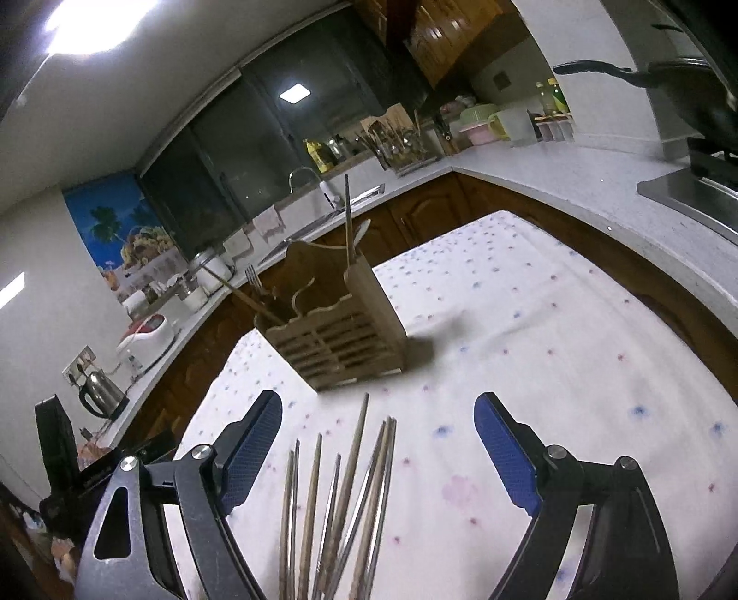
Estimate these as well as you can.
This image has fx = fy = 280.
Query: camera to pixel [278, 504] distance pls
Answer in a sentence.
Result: Pixel [278, 504] has a depth from the camera of 25.0 cm.
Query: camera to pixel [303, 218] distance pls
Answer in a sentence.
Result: Pixel [303, 218] has a depth from the camera of 182.5 cm.
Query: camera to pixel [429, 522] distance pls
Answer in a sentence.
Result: Pixel [429, 522] has a depth from the camera of 17.5 cm.
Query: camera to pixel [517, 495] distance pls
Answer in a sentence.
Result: Pixel [517, 495] has a depth from the camera of 6.6 cm.
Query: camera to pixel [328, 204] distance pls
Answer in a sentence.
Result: Pixel [328, 204] has a depth from the camera of 176.3 cm.
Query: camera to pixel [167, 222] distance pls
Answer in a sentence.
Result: Pixel [167, 222] has a depth from the camera of 192.1 cm.
